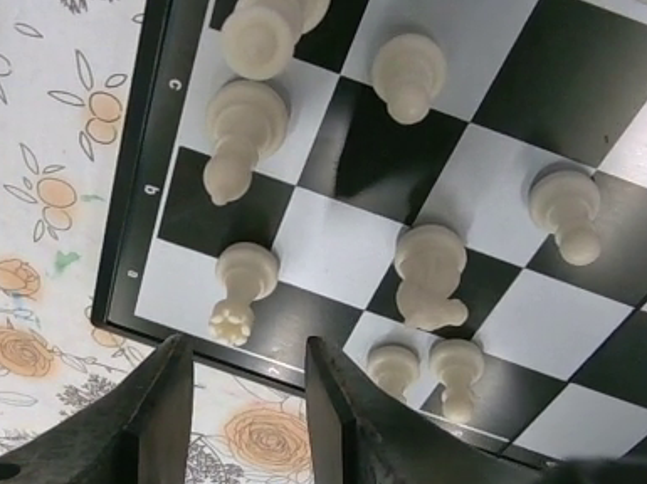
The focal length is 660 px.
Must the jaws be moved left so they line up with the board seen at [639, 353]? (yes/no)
No
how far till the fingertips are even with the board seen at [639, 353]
17 millimeters
